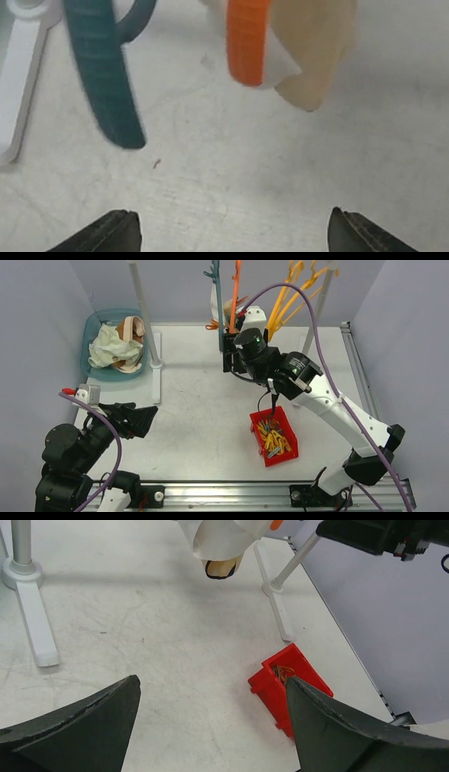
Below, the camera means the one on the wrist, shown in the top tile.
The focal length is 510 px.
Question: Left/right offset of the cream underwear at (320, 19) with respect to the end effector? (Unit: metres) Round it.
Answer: Looks like 0.05 m to the right.

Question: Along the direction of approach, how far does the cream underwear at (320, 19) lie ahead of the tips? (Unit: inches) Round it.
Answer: The cream underwear at (320, 19): 6 in.

